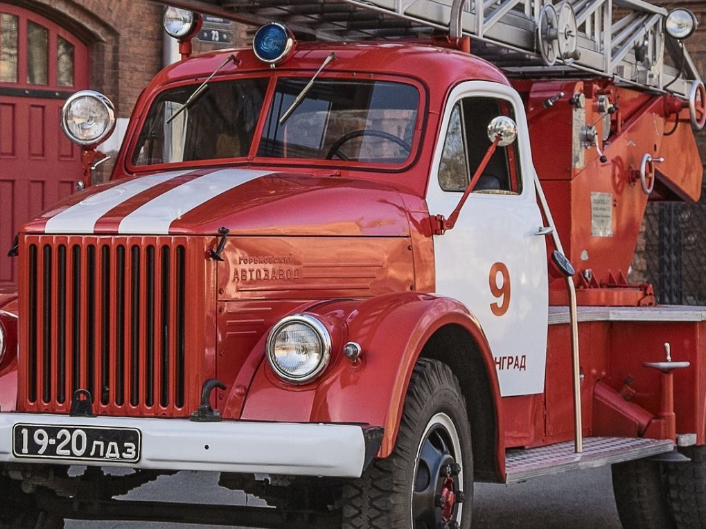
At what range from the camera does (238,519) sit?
7.14 metres

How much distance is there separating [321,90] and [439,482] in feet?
6.48

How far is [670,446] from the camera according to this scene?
9376 mm

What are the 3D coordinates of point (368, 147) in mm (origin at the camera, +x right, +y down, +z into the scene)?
(68, -500, 8167)

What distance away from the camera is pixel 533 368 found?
28.3 ft

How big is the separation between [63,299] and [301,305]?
89cm

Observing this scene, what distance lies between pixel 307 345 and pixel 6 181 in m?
11.5

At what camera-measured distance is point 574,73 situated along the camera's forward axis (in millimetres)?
10928

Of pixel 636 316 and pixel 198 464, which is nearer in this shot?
pixel 198 464

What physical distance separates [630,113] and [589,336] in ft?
8.25

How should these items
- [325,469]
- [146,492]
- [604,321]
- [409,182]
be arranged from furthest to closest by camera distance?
[146,492]
[604,321]
[409,182]
[325,469]

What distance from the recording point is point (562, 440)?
894cm

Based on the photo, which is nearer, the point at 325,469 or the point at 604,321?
the point at 325,469

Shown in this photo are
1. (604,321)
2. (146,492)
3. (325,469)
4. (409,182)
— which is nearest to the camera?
(325,469)

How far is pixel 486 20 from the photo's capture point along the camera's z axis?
997cm

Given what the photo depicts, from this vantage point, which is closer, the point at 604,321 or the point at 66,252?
the point at 66,252

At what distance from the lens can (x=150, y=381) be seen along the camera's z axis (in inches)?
272

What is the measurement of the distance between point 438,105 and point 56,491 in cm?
235

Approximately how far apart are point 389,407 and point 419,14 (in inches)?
131

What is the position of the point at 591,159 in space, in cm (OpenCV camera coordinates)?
(130, -57, 1055)

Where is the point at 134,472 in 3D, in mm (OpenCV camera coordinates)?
(-881, 841, 7749)

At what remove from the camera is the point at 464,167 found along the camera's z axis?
837 cm

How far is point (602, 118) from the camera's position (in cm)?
1076
